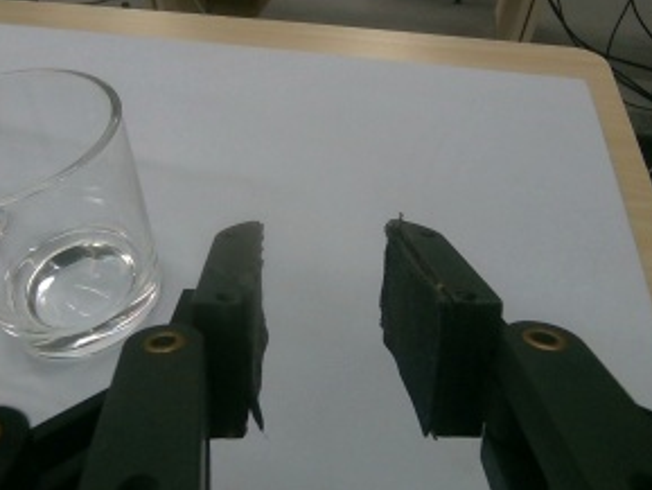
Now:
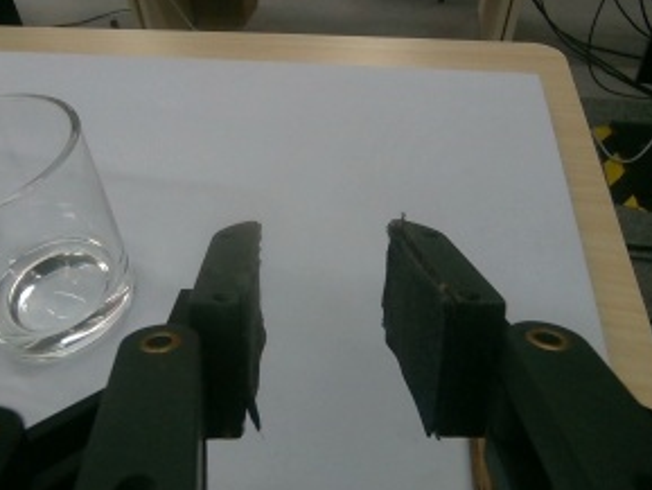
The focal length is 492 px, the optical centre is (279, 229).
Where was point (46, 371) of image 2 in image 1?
[64, 371]
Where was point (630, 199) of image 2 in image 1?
hidden
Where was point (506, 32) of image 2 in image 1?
[524, 36]
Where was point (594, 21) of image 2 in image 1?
[614, 30]
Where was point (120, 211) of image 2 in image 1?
[145, 201]
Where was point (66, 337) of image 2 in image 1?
[88, 336]
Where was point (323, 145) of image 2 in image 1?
[361, 143]
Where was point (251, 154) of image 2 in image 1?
[284, 148]
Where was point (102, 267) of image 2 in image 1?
[127, 260]
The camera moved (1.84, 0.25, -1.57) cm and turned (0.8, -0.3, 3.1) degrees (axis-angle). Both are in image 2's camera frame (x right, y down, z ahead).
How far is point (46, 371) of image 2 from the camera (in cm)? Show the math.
Same point in image 1: (64, 371)
Lens distortion: small
Corrected for the turn = (64, 371) rotated by (-0.8, 0.3, -3.1) degrees = (74, 390)
Parallax in x = 74 - 46 = 28 px
Pixels from centre = 74 - 279 = -205 px
Depth = (focal length * move right - pixels from centre * move ahead) / parallax = (492 * 1.84 - (-205) * (-1.57)) / 28 = (905.28 - 321.85) / 28 = 583.43 / 28 = 20.8 cm
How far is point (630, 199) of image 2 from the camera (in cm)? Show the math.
Same point in image 1: hidden, so can't triangulate
Depth by eye: about 115.2 cm
